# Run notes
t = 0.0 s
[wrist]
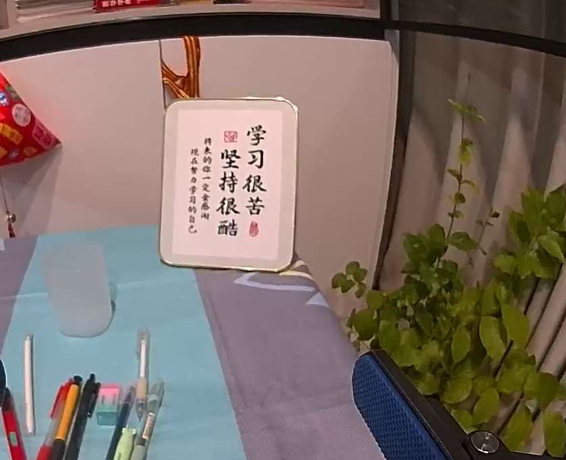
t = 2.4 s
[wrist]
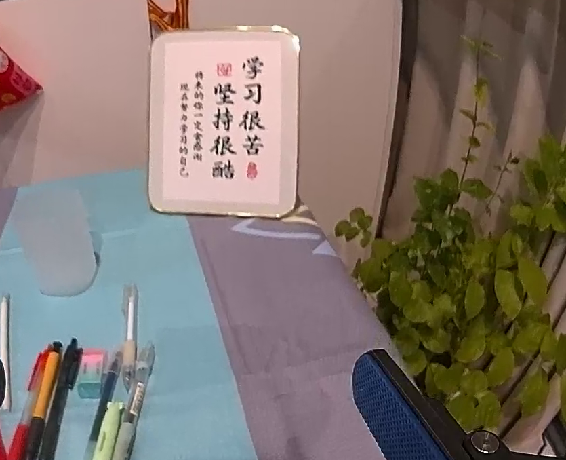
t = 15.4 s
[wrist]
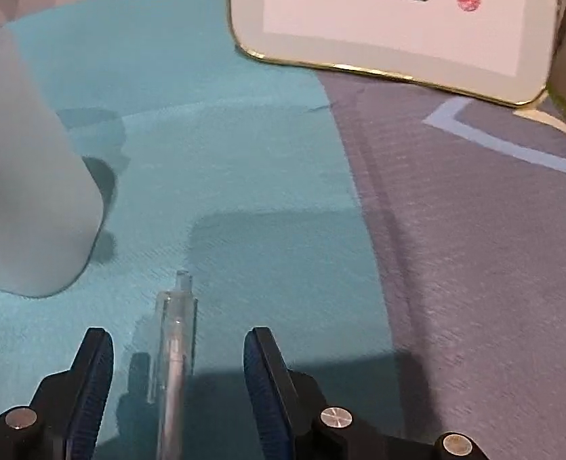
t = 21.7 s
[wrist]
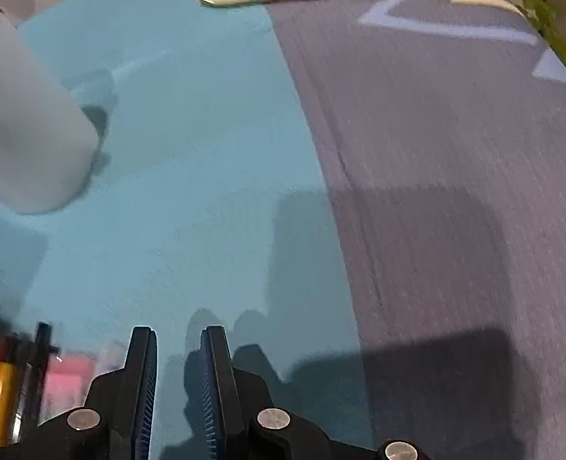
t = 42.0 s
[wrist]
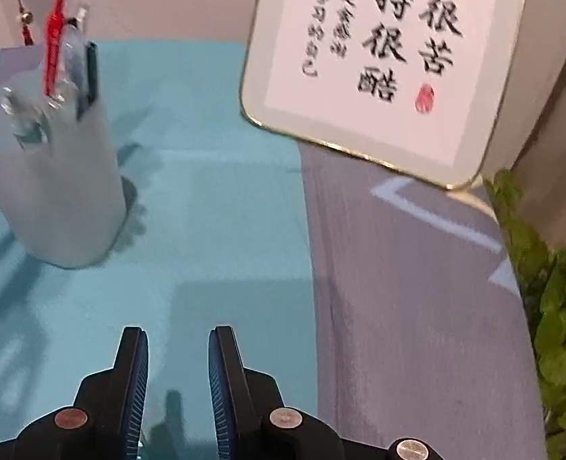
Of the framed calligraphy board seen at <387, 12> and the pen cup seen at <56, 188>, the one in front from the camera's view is the pen cup.
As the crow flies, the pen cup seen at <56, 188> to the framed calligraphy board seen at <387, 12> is 24.0 cm.
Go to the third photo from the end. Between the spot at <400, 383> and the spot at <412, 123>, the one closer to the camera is the spot at <400, 383>.
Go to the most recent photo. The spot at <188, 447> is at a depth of 17.2 cm.
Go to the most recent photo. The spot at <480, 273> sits 25.9 cm from the camera.
